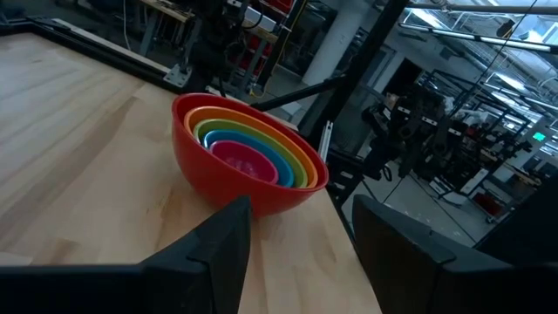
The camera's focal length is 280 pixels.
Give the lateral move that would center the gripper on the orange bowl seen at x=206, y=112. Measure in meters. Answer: 0.135 left
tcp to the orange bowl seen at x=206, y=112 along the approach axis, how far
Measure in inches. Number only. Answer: 14.5
